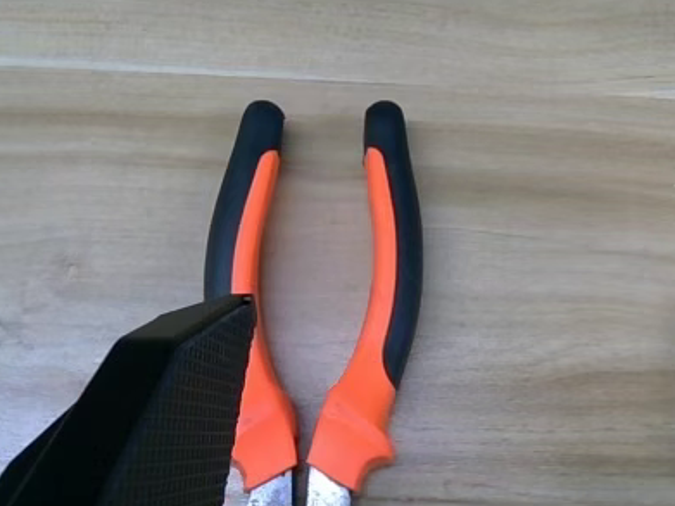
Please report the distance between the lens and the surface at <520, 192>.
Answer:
0.207 m
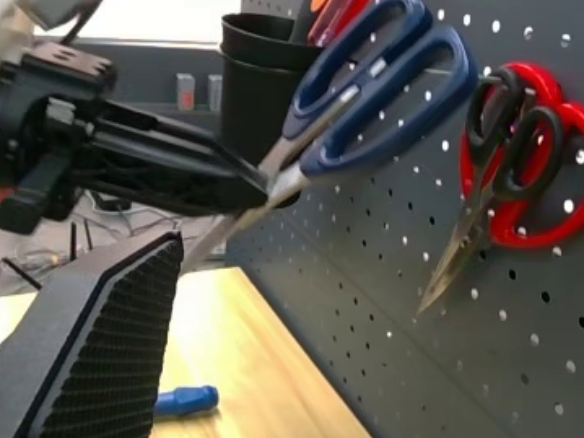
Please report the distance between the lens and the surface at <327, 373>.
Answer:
0.581 m
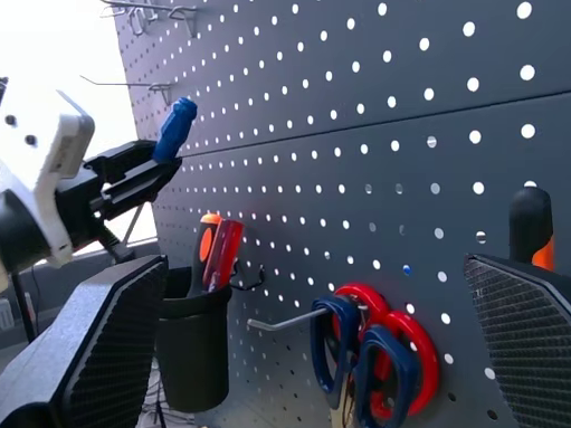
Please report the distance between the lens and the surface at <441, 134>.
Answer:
0.210 m
